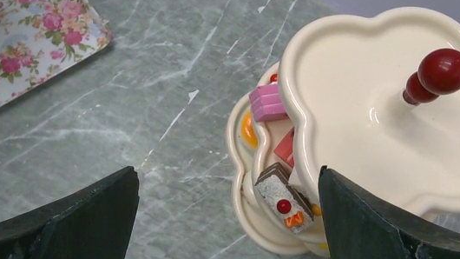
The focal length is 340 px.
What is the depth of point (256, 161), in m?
0.367
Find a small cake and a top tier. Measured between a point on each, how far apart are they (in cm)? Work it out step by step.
Small cake: pixel (288, 204), depth ≈ 32.2 cm
Top tier: pixel (437, 156), depth ≈ 27.4 cm
Difference in the image plane ≈ 12.4 cm
Depth difference = 32.2 − 27.4 = 4.8 cm
Distance = √(difference in the image plane² + depth difference²) = √(12.4² + 4.8²) = 13.3 cm
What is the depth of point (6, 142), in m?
0.451
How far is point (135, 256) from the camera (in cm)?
44.4
